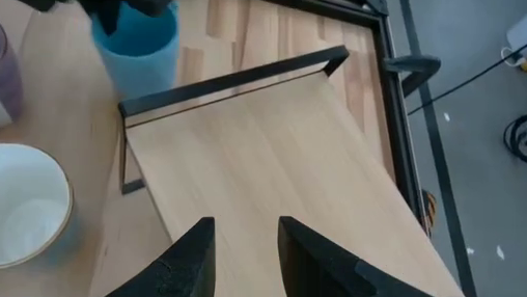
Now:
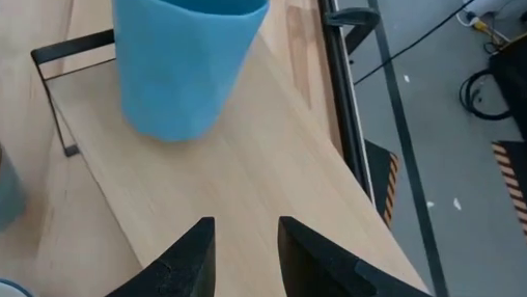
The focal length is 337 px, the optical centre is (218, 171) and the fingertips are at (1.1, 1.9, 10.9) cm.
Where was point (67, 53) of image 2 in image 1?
[153, 107]
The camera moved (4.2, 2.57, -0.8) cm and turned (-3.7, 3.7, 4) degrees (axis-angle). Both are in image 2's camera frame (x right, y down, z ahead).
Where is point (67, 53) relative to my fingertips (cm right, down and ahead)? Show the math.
Same point in image 1: (153, 107)
Lens distortion: small
Corrected for the turn = (153, 107) rotated by (3.7, -3.7, -4) degrees = (124, 89)
Shift in x = 124 - 67 = 57 px
Pixels from centre = 124 - 218 = -94 px
Depth = (focal length × move right - pixels from centre × move ahead) / shift = (337 × 4.2 - (-94) × (-0.8)) / 57 = (1415.4 - 75.2) / 57 = 1340.2 / 57 = 23.5 cm
Right of the camera = (x - centre x) × depth / focal length = (67 - 218) × 23.5 / 337 = -10.5 cm
Down from the camera = (y - centre y) × depth / focal length = (53 - 171) × 23.5 / 337 = -8.2 cm
Offset = (right, down, depth) - fingertips = (-10.5, -8.2, 23.5) - (1.1, 1.9, 10.9) = (-11.6, -10.1, 12.6) cm
Is that point where the fingertips would close? no
